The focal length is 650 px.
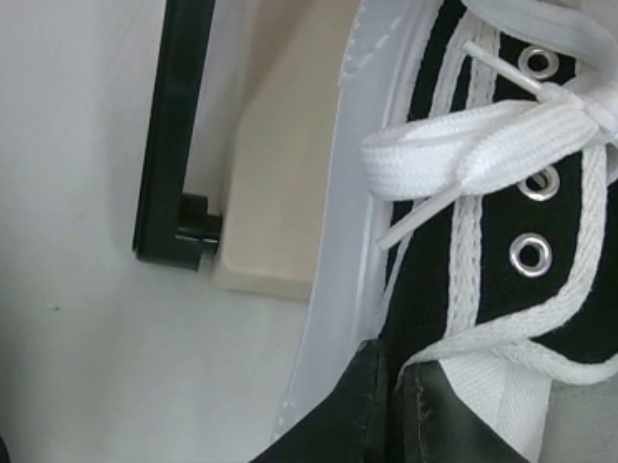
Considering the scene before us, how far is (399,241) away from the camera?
0.433 feet

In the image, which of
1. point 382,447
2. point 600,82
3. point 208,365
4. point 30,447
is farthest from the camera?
point 208,365

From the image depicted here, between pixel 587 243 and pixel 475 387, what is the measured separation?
3.6cm

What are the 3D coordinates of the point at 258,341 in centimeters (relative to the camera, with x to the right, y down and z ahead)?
(-1.8, 4.0, 23.9)

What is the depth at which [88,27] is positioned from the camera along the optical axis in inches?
10.17

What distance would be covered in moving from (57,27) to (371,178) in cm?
17.8

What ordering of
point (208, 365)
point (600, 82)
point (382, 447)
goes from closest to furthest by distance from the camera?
point (382, 447), point (600, 82), point (208, 365)

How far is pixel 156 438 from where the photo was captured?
0.222 m

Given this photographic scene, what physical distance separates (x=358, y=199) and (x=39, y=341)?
136 mm

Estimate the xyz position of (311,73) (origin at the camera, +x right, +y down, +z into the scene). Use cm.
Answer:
(0.1, -5.7, 24.2)

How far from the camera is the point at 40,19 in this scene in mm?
255

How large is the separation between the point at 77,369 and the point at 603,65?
0.185 meters

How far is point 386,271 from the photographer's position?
0.447 feet

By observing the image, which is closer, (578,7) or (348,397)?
(348,397)

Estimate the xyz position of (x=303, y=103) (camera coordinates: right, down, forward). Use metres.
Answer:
(-0.002, -0.045, 0.237)

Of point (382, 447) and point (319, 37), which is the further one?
point (319, 37)

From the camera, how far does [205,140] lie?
0.226 m

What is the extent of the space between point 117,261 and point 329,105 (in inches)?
3.67

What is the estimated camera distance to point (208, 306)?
9.40 inches

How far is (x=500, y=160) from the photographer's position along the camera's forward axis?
4.48 inches

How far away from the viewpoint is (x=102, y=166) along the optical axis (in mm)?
244

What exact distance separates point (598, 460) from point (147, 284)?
6.34 inches

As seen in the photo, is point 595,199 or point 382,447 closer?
point 382,447
